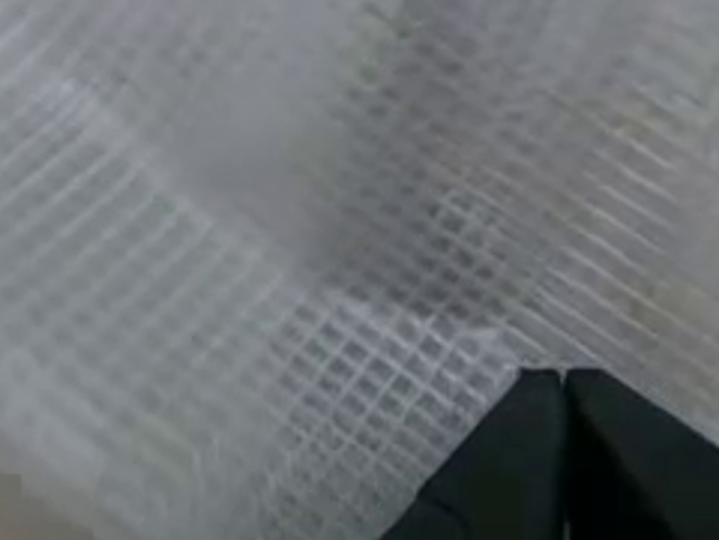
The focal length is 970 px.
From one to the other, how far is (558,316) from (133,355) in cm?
4.5

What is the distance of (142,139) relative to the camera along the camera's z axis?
0.112 metres

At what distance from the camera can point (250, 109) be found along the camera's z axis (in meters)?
0.113

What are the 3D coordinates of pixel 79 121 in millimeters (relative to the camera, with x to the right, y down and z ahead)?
(-30, -16, 112)

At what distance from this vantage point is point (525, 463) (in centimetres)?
7.8

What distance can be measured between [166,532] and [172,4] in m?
0.059

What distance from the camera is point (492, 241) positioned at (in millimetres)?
108

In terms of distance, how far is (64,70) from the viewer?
0.113 metres

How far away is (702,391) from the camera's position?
104mm

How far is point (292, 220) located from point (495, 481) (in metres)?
0.045

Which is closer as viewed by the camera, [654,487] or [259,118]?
[654,487]

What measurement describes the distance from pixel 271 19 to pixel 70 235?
3.3cm

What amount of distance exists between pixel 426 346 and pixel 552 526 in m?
0.039

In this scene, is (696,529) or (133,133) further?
(133,133)

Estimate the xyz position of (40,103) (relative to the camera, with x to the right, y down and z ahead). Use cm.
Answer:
(-3.5, -1.8, 11.1)

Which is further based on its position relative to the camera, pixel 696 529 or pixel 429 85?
pixel 429 85

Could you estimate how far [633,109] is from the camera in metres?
0.108

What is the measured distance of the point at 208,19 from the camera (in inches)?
4.51

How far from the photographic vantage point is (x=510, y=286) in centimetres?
10.7

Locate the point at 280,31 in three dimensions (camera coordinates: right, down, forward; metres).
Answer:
(-0.009, -0.028, 0.114)

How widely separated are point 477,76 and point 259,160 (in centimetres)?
2.7
